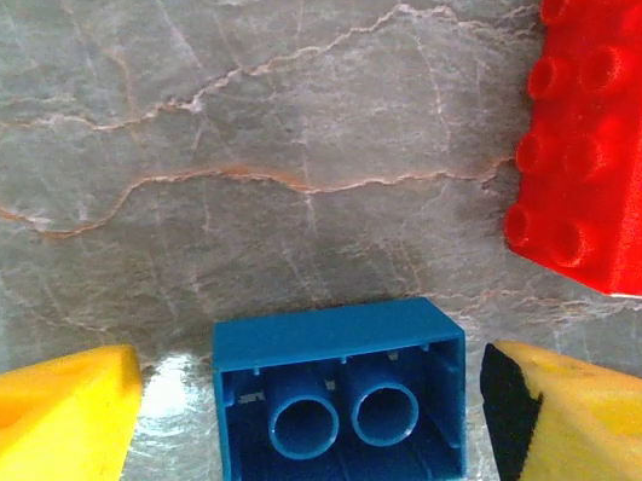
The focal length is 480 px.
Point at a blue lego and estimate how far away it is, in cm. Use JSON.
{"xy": [347, 393], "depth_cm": 9.4}
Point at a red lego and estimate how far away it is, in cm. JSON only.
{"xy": [602, 212], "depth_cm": 8.6}
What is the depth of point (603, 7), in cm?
8.8
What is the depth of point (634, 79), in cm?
8.2
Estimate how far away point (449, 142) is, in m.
0.108
